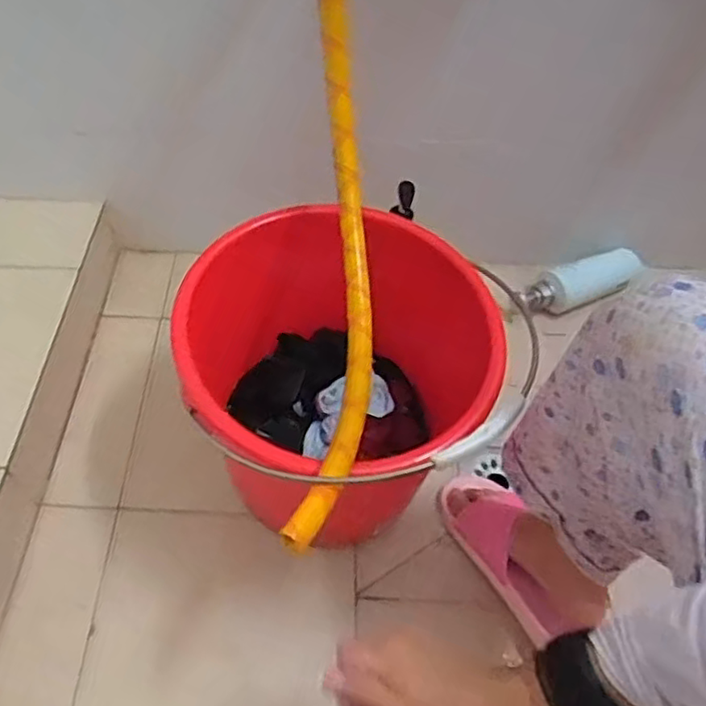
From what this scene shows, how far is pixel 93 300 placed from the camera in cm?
98.1

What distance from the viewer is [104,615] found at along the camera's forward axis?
29.70 inches

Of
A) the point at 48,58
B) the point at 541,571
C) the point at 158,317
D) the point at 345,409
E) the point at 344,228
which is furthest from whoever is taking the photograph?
the point at 158,317

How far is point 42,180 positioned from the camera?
3.075 feet

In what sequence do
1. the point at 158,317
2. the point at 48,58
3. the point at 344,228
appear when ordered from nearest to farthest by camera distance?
the point at 344,228, the point at 48,58, the point at 158,317

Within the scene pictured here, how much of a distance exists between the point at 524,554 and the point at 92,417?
0.591m

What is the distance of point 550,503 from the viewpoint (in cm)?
66.9

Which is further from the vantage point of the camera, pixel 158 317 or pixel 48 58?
pixel 158 317

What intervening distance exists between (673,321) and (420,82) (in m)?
0.881

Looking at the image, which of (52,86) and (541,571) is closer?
(541,571)

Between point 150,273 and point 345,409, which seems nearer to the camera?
point 345,409

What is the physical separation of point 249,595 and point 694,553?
506 millimetres

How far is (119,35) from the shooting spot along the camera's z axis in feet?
2.569

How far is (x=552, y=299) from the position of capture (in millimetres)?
1023

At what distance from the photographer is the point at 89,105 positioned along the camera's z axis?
86.5cm

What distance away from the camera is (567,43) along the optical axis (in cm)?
103.0

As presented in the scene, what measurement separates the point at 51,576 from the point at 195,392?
36.0 centimetres

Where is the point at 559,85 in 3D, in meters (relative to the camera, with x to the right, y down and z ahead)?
(0.355, -0.463, 1.090)

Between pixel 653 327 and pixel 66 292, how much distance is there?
0.740 m

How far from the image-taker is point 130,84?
2.785ft

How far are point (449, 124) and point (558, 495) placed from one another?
816 mm

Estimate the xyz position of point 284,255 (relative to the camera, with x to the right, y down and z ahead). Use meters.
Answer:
(-0.098, -0.138, 0.893)

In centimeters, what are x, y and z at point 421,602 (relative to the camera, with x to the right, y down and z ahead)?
(7.7, 28.8, 80.6)
